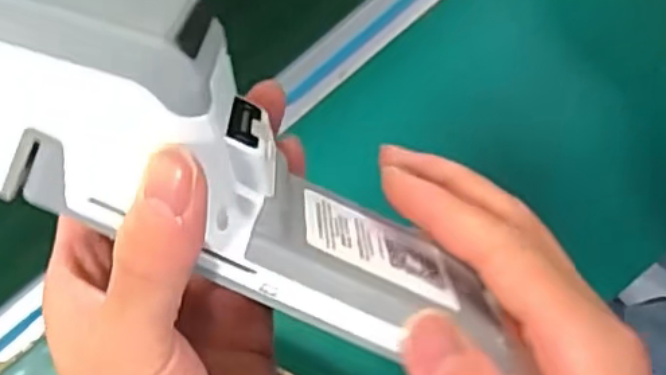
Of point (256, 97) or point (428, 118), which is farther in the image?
point (428, 118)

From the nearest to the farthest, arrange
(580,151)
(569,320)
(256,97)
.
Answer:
(569,320)
(256,97)
(580,151)

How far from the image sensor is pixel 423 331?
242mm

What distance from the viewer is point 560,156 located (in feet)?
2.314

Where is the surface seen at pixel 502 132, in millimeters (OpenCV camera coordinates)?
(146, -47, 722)

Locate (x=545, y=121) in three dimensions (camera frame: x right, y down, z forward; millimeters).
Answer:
(181, -55, 716)

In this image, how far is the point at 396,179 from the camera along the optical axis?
0.296 metres

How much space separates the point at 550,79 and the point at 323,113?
19.8cm

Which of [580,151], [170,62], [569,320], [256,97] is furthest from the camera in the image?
[580,151]

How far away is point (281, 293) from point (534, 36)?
55.6 centimetres

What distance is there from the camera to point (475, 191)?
304 millimetres

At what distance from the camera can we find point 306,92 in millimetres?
741

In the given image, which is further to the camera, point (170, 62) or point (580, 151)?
point (580, 151)

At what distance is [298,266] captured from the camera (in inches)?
9.79

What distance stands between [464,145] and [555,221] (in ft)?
0.330

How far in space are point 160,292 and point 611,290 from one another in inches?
21.79

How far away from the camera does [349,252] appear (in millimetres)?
269

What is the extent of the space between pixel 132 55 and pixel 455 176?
0.140m

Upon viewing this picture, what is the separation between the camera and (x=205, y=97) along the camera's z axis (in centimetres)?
22.7

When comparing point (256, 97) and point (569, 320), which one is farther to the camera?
point (256, 97)

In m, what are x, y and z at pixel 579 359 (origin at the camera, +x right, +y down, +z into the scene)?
(0.077, 0.054, 0.256)

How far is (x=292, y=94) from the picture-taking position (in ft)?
2.422
